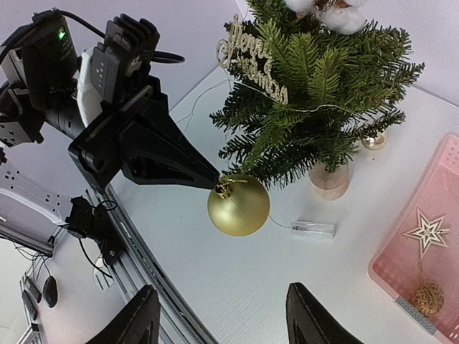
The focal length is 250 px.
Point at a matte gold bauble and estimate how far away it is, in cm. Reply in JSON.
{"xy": [238, 208], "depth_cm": 19.9}
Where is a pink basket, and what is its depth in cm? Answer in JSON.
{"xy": [430, 216], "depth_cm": 32.3}
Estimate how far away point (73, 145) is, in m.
0.16
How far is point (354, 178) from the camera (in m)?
0.43
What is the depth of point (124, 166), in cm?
19.6
